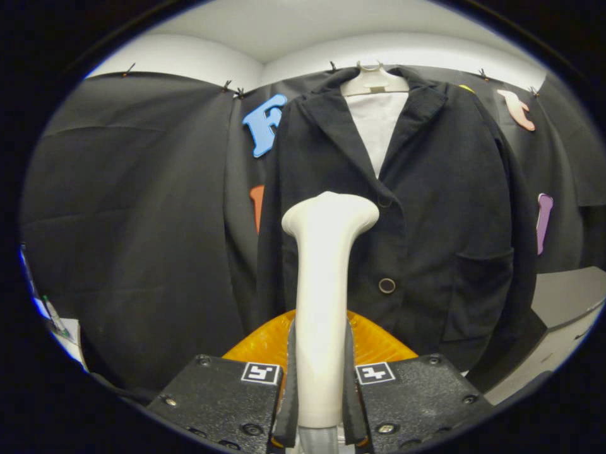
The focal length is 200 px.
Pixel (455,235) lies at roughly 8 in from the camera.
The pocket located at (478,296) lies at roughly 7 in from the camera.
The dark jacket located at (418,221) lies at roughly 9 in from the camera.
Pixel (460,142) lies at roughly 8 in from the camera.
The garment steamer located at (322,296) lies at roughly 4 in from the camera.
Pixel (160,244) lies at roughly 25 in from the camera.
